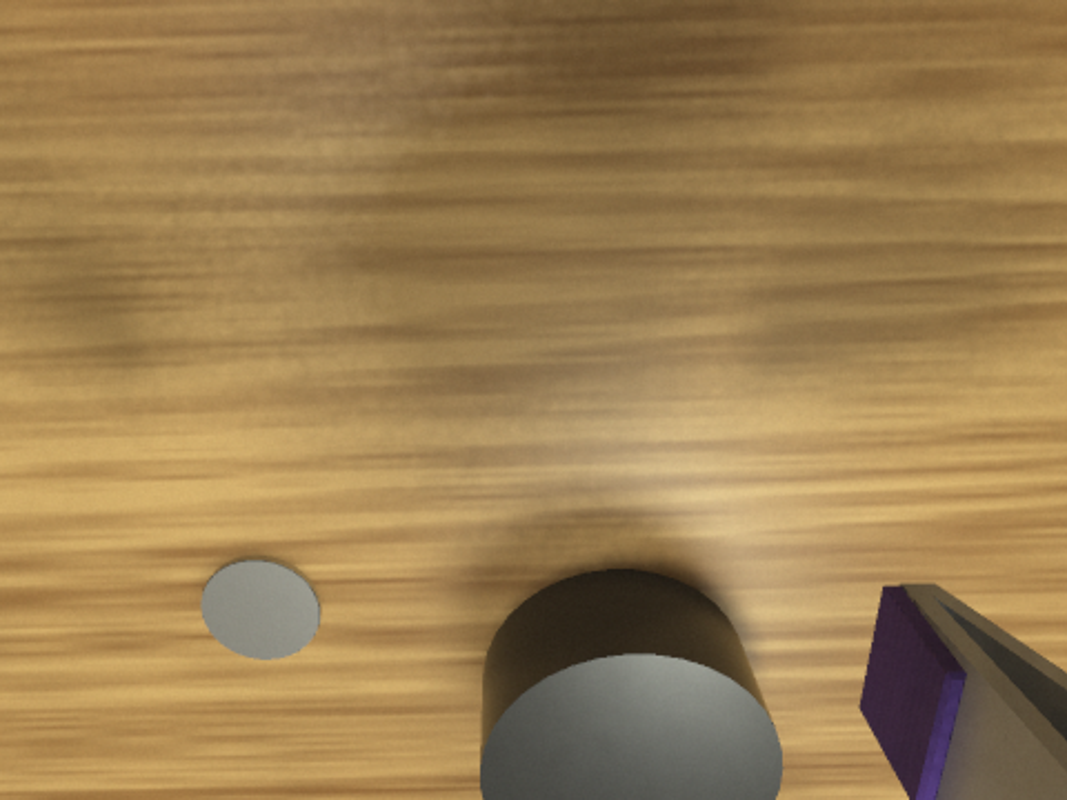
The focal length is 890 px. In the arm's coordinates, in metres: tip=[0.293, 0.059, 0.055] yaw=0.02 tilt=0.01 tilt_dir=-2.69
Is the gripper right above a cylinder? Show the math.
Cylinder: pixel (623, 698)
Where the gripper would land: (441, 395)
Gap right in the image ≈ 0.033 m
Gap up in the image ≈ -0.047 m
Image right, in the arm's axes = (cos(yaw), sin(yaw)) = (cos(0.02), sin(0.02)) = (1.000, 0.020)
Image up, in the arm's axes = (-sin(yaw), cos(yaw)) = (-0.020, 1.000)
Move = gap right · image right + gap up · image up = 0.033 · (1.000, 0.020) + (-0.047) · (-0.020, 1.000) = (0.034, -0.046) m
Target = tip + move = (0.293, 0.059) + (0.034, -0.046) = (0.327, 0.013) m
Distance to move = √(0.034² + (-0.046)²) = 0.057 m
Lined up (within 0.02 m)? 0.057 ≥ 0.02, so no
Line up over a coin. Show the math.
Coin: pixel (261, 607)
Where the gripper would land: (441, 395)
Gap right in the image ≈ -0.037 m
Gap up in the image ≈ -0.045 m
Image right, in the arm's axes = (cos(yaw), sin(yaw)) = (cos(0.02), sin(0.02)) = (1.000, 0.020)
Image up, in the arm's axes = (-sin(yaw), cos(yaw)) = (-0.020, 1.000)
Move = gap right · image right + gap up · image up = -0.037 · (1.000, 0.020) + (-0.045) · (-0.020, 1.000) = (-0.036, -0.046) m
Target = tip + move = (0.293, 0.059) + (-0.036, -0.046) = (0.257, 0.013) m
Distance to move = √((-0.036)² + (-0.046)²) = 0.058 m
Already lined up (within 0.02 m)? 0.058 ≥ 0.02, so no
